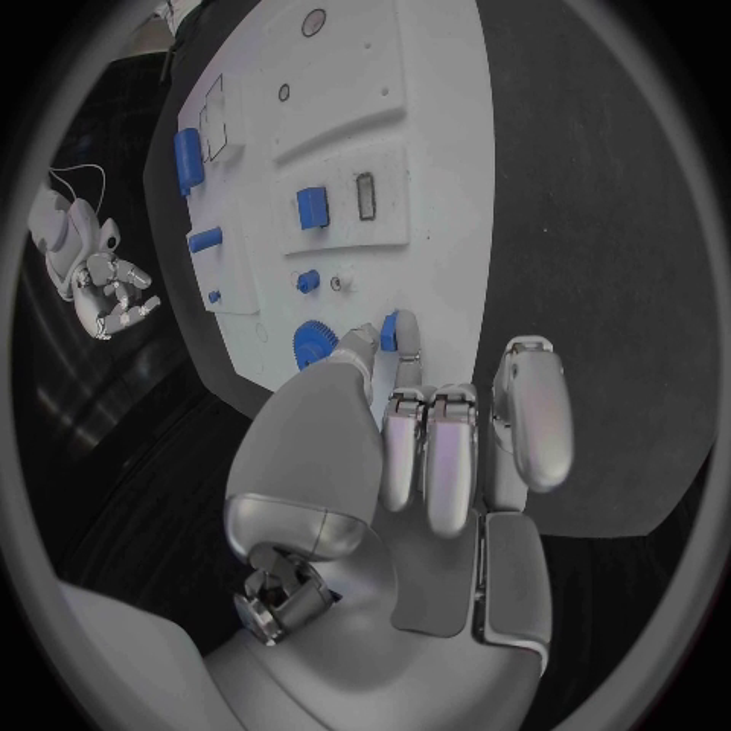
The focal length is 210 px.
Out of point <428, 284> and point <405, 198>, which one is the farther away?
point <428, 284>
distance from camera to point <319, 258> in cm? Roughly is fine.
approximately 16 cm
Point <335, 299> and point <309, 185>: which one is nearer to the camera?
point <309, 185>
